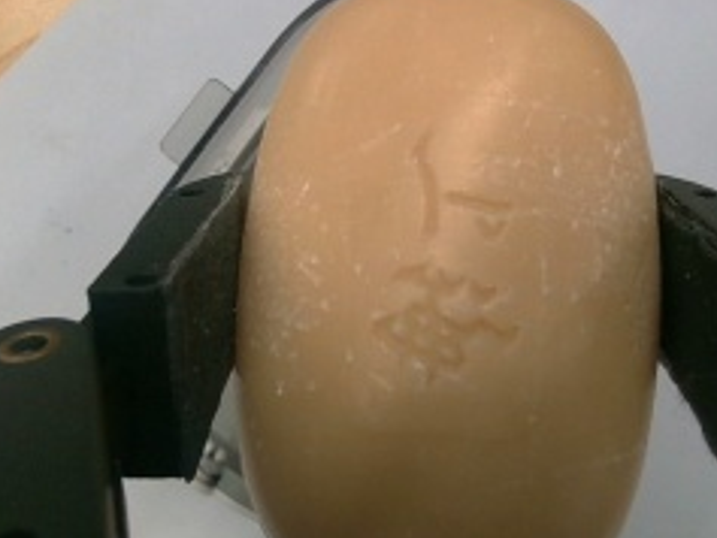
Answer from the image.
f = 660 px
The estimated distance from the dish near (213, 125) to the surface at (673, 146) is 5.5 in.
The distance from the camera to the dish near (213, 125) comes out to 5.5 in.
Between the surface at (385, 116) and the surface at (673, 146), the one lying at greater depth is the surface at (673, 146).
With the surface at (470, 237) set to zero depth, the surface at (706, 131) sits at 4.6 in.
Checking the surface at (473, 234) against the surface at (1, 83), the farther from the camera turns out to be the surface at (1, 83).
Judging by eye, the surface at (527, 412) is 3.2 in from the camera.
